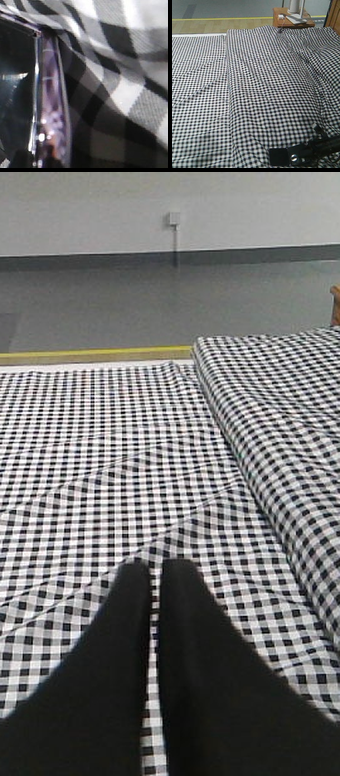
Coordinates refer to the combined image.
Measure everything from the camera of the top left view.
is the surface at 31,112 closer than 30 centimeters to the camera Yep
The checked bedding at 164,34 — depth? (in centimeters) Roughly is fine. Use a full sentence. The checked bedding at 164,34 lies at roughly 8 centimeters from the camera.
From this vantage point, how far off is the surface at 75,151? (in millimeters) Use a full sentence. Measured from the camera, the surface at 75,151 is 124 millimeters away.
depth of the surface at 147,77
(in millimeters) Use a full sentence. Measured from the camera, the surface at 147,77 is 98 millimeters away.
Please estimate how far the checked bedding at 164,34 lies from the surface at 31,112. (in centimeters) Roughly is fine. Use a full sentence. The surface at 31,112 lies at a distance from the checked bedding at 164,34 of about 7 centimeters.
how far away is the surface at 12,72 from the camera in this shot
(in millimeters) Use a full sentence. The range from the camera to the surface at 12,72 is 148 millimeters.
